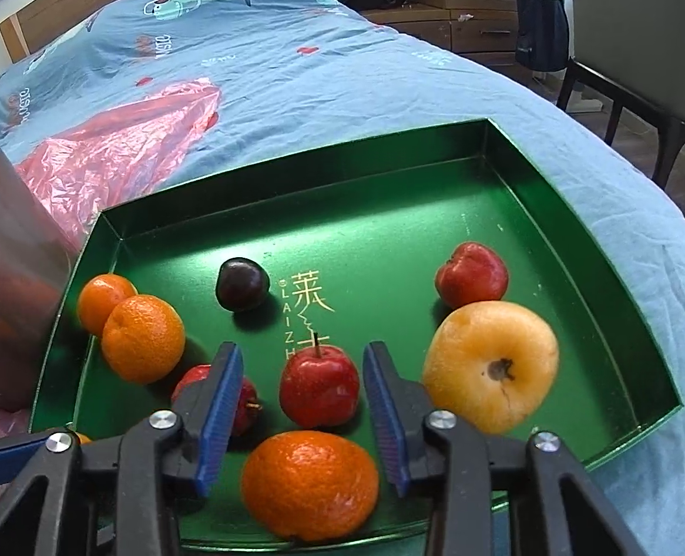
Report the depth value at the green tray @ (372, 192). I'd say 9.3 inches.
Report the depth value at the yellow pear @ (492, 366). I'd say 4.5 inches.
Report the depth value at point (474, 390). I'd say 4.5 inches.
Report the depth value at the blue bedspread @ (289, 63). I'd say 19.4 inches.
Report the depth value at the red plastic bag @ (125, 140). I'd say 14.5 inches.
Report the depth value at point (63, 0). I'd say 35.0 inches.
